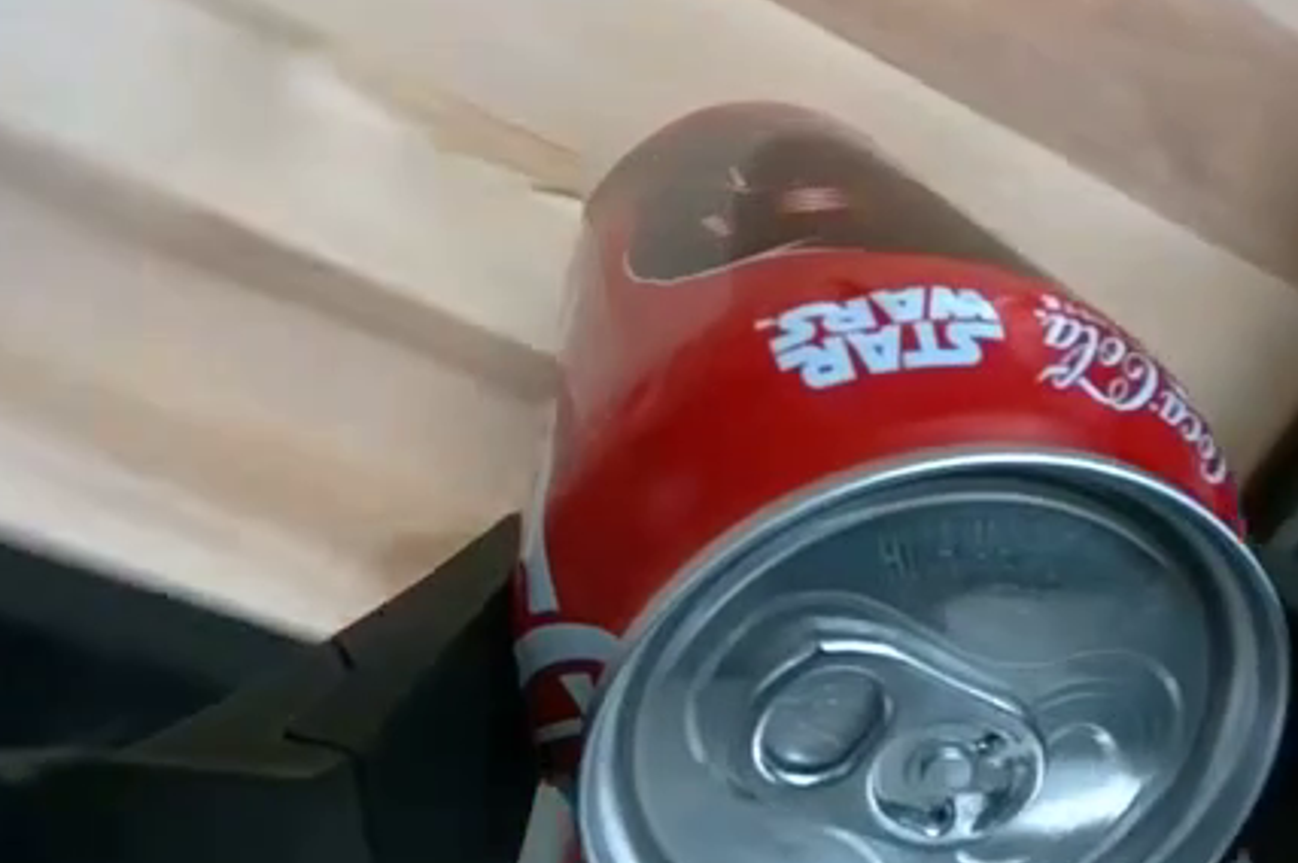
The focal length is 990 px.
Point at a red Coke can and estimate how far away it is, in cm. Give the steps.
Pixel: (907, 639)
Opposite edges: (527, 518), (1235, 518)
Size in pixels = 1235 - 527 = 708 px
Physical size ≈ 5.5 cm
Depth = focal length · physical size / size in pixels = 990 · 5.5 / 708 = 7.7 cm
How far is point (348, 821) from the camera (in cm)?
6.0
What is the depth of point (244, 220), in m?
0.204
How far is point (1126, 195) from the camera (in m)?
0.216
